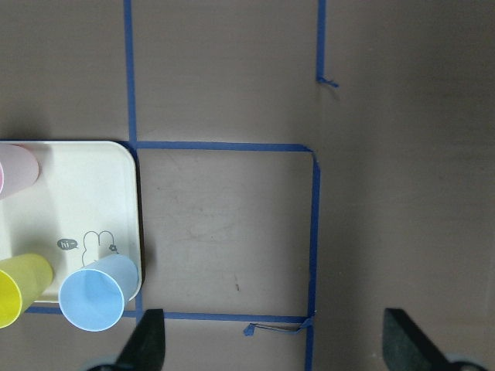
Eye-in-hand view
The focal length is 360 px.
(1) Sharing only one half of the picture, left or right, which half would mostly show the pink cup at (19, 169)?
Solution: left
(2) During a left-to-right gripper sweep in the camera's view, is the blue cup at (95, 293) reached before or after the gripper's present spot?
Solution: before
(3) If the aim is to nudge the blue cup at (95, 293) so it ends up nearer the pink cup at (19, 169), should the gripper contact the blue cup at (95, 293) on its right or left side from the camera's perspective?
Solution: right
